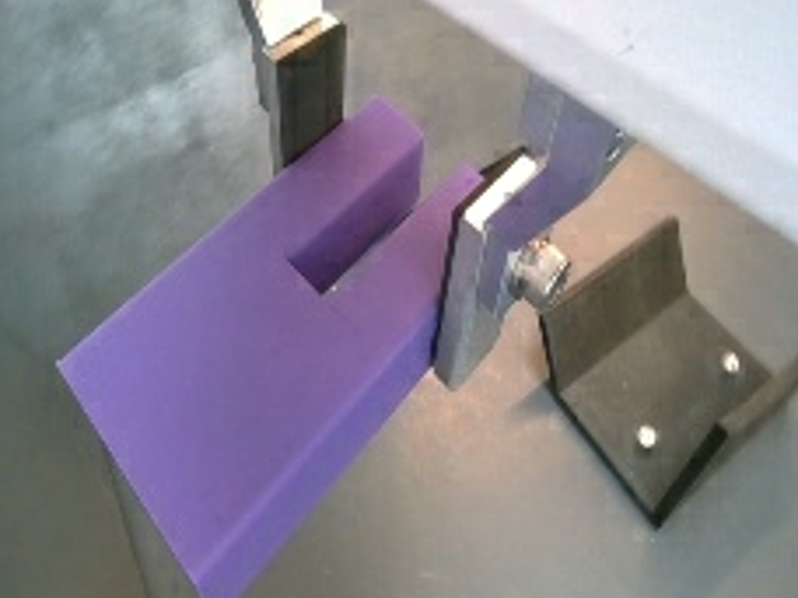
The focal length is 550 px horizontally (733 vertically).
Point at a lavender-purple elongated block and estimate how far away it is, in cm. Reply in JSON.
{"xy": [239, 386], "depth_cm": 12.4}
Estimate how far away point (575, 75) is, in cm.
6.8
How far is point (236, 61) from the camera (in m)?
0.354
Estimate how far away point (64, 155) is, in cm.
32.2
